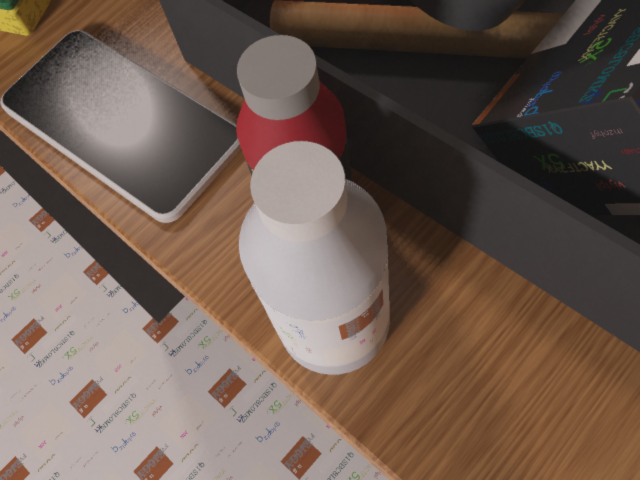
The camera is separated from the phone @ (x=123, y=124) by 0.394m.
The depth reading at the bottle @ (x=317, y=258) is 0.230m.
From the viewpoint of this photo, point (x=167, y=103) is 0.397m away.
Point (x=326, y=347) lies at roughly 0.287m from the camera.
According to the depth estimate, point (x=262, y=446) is 1.186m from the camera.
